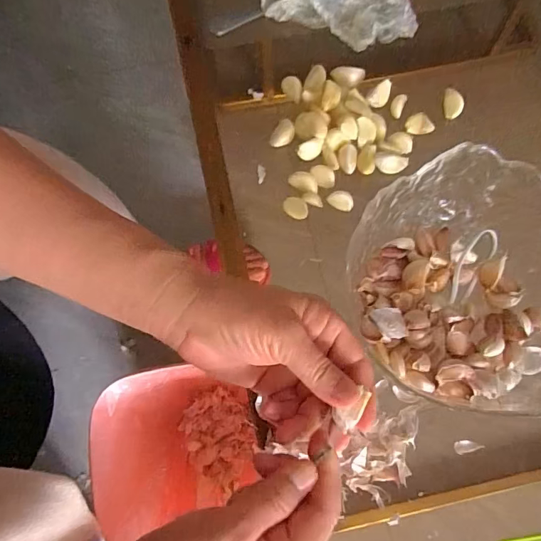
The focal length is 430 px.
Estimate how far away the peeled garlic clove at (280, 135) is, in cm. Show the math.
Edge pixels: (282, 119), (282, 147)
True size ≈ 2.6 cm
Apparent size = 147 - 119 = 28 px
Distance from the camera = focal length · true size / apparent size = 430 · 2.6 / 28 = 39.9 cm
